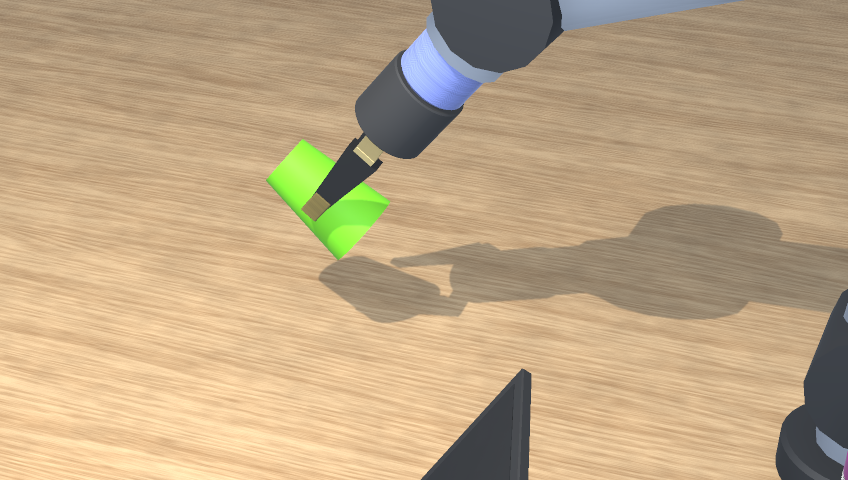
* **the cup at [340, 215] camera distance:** 119.9 cm
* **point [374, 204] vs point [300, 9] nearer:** point [374, 204]
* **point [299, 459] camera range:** 112.0 cm
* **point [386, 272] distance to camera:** 138.0 cm
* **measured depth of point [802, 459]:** 108.0 cm
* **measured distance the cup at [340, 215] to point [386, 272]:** 19.2 cm
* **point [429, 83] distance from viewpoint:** 109.7 cm
